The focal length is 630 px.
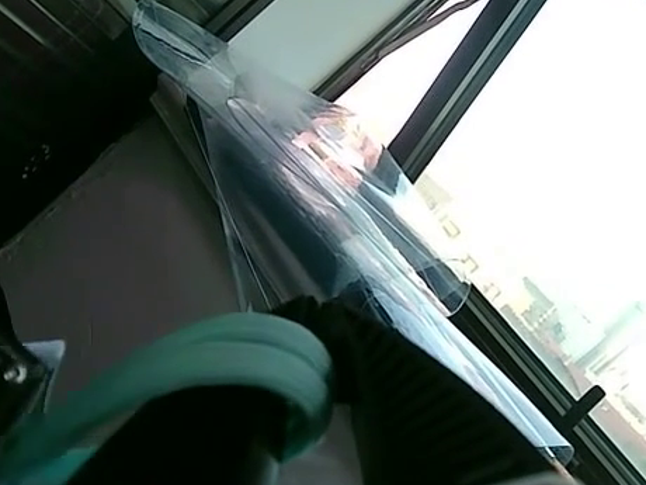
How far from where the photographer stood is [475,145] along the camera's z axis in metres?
0.802

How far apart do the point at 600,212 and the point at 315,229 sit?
427 mm

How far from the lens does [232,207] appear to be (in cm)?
43.7

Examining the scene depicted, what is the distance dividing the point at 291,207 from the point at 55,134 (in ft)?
0.897

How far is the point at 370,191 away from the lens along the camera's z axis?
1.740 feet

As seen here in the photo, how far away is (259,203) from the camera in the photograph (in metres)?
0.438

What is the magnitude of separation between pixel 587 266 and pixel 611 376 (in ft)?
0.400

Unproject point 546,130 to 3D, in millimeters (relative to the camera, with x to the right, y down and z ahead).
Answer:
(278, -139, 762)

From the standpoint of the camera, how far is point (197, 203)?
0.524m

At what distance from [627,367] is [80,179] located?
0.581 metres

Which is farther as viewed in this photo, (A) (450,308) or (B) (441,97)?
(B) (441,97)

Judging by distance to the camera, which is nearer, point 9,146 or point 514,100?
point 9,146

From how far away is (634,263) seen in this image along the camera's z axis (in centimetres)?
68.1

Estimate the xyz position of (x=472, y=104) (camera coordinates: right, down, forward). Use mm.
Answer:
(197, -181, 814)

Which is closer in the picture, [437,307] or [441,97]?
[437,307]

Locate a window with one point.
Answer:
[641,153]

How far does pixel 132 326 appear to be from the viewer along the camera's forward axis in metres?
0.527

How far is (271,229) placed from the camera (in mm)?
435
